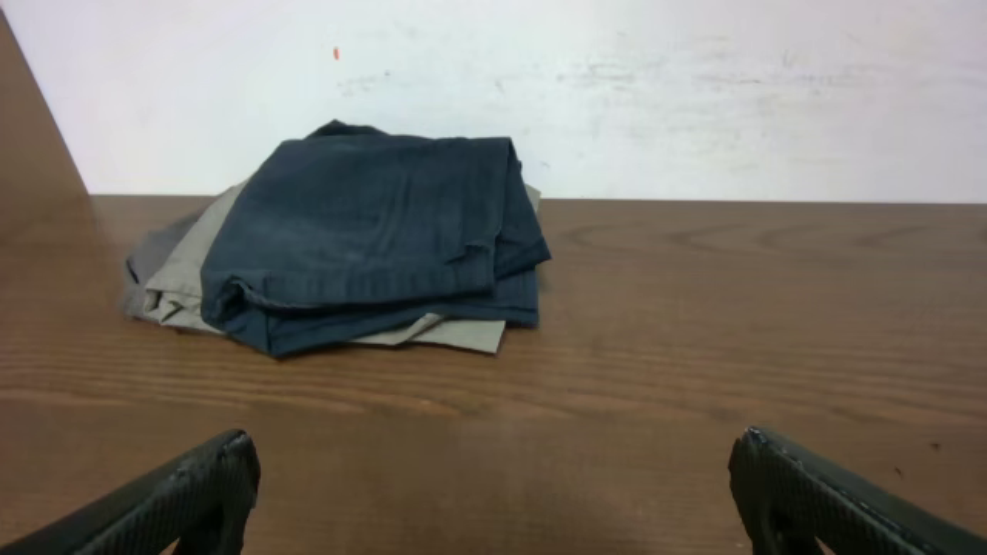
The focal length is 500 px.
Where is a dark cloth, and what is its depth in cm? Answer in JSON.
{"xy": [381, 232], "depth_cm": 41.5}
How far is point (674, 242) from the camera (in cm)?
52.2
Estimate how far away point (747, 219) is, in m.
0.568
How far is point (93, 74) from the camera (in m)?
0.573
